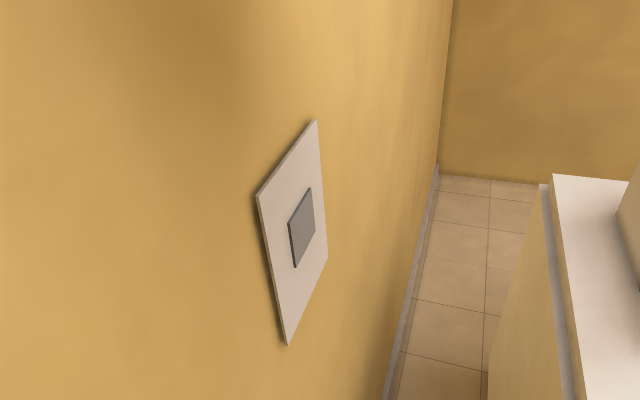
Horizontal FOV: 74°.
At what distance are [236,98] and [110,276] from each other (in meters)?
0.15

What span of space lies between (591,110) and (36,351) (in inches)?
106.89

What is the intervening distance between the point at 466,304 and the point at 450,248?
1.233 feet

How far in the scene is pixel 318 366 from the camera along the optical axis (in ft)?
2.05

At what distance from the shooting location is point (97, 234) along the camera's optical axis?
0.20m

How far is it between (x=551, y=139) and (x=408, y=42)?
1.86 m

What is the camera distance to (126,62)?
0.658ft

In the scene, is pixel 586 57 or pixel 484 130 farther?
pixel 484 130

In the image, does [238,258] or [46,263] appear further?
[238,258]

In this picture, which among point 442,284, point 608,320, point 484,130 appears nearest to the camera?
point 608,320

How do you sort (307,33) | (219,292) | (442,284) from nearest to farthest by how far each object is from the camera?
(219,292) < (307,33) < (442,284)

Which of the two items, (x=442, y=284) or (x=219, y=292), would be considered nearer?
(x=219, y=292)

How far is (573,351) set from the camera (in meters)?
0.75

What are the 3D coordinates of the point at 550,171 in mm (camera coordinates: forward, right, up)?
(2584, 1401, 173)

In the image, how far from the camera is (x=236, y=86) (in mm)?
297

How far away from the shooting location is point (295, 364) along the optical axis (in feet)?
1.70

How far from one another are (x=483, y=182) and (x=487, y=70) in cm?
72.0

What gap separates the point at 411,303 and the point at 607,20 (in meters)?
1.66

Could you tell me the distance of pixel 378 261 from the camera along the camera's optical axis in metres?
1.03

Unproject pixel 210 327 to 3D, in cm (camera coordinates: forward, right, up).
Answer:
(31.0, -8.0, -9.3)

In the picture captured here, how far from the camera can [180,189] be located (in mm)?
253

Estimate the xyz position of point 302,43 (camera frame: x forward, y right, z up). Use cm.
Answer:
(39.8, -1.6, 14.6)

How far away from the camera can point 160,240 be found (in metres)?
0.24
